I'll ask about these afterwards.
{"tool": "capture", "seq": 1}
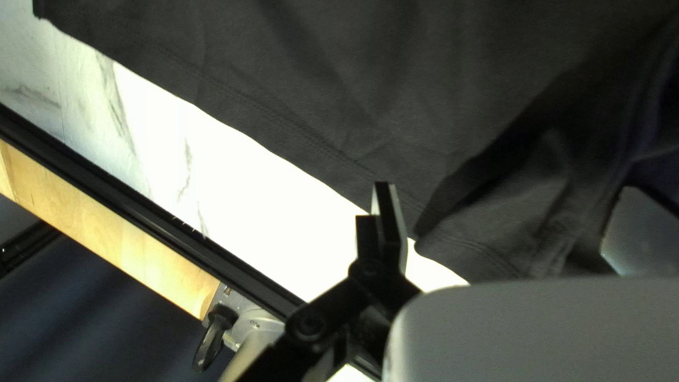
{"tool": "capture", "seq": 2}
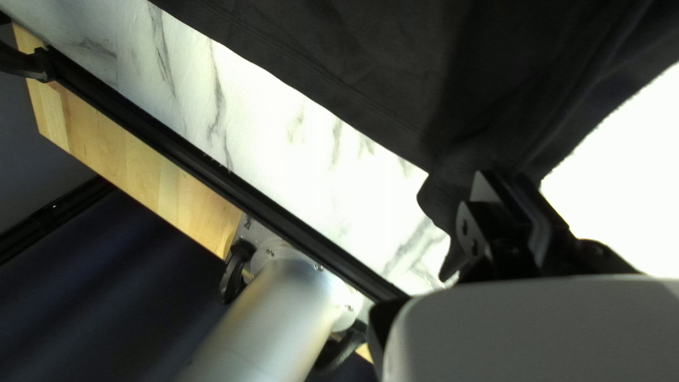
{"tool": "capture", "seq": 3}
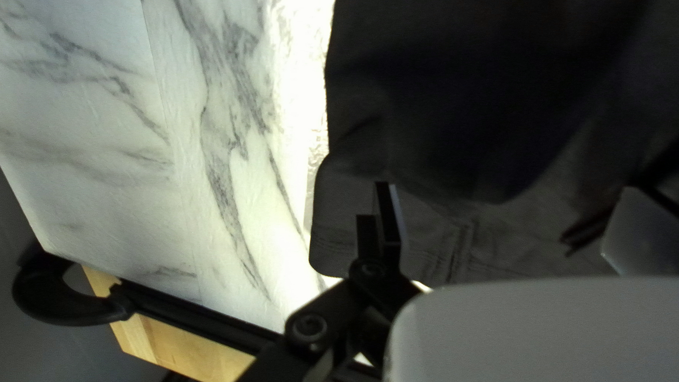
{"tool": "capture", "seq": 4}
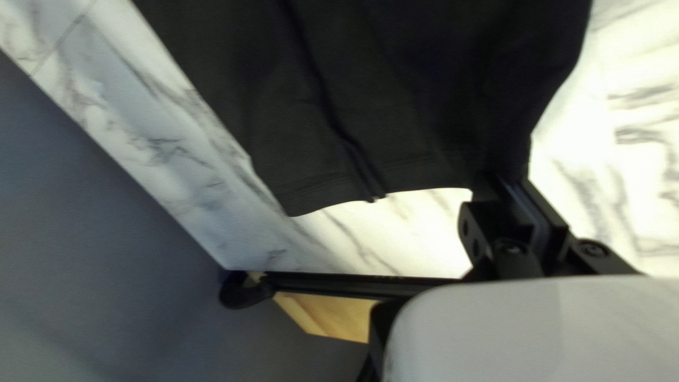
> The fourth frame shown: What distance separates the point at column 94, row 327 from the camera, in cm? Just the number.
42.7
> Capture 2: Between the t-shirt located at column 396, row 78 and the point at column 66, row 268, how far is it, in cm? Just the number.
63.3
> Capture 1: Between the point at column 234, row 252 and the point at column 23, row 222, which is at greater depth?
point at column 23, row 222
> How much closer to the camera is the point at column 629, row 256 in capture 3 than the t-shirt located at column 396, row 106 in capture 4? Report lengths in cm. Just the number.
8.4
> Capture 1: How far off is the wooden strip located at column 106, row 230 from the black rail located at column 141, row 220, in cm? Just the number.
10.9
